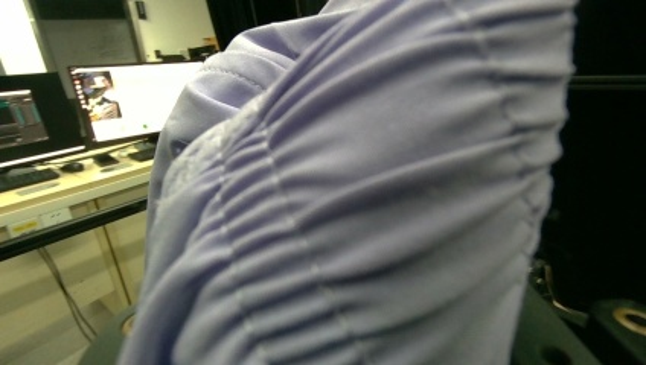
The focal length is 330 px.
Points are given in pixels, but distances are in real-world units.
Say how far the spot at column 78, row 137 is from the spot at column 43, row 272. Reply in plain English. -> Taking depth into account, the spot at column 78, row 137 and the spot at column 43, row 272 are 0.60 meters apart.
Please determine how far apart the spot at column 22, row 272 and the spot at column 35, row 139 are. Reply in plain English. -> Taking depth into account, the spot at column 22, row 272 and the spot at column 35, row 139 are 0.55 meters apart.
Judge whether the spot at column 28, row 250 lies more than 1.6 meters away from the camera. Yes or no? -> No
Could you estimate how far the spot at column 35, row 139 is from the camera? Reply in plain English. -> The z-distance from the camera to the spot at column 35, row 139 is 1.34 meters.
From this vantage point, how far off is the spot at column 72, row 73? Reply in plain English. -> The distance from the camera to the spot at column 72, row 73 is 1.40 meters.
